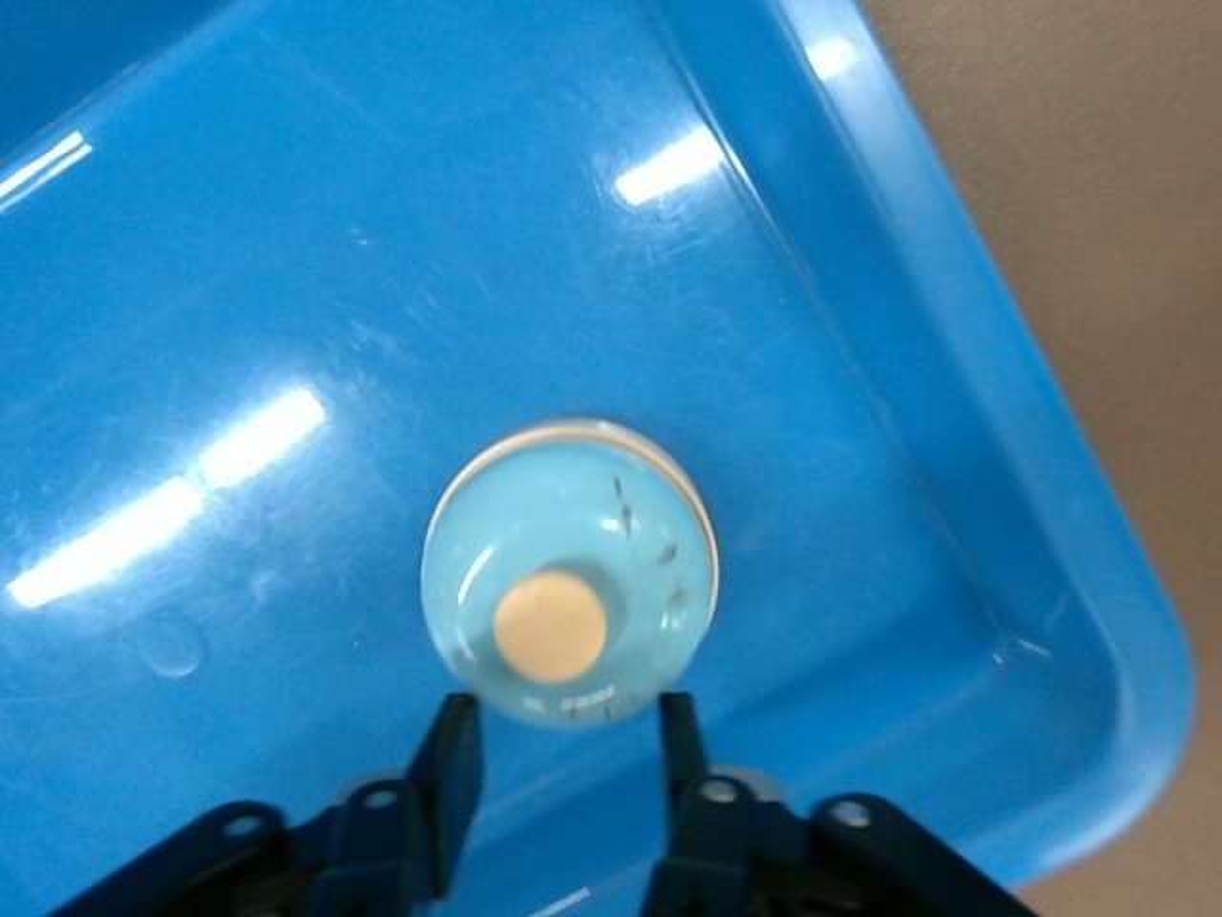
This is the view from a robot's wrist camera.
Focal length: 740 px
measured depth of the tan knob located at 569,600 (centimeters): 13.5
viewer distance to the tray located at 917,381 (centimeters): 14.6
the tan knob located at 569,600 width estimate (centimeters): 2.1
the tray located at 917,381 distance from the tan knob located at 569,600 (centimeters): 8.0
